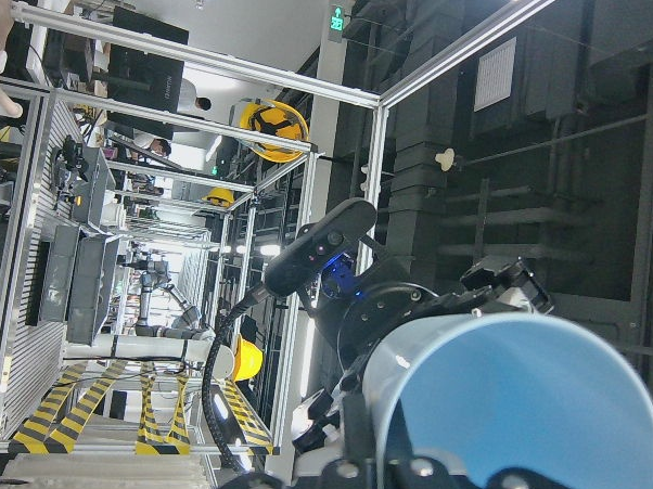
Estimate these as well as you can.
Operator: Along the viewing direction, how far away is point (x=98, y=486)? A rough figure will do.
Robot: About 2.5 meters.
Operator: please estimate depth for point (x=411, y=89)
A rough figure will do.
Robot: Roughly 1.2 meters from the viewpoint.
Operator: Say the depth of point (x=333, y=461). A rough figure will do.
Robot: It's 0.1 meters away.
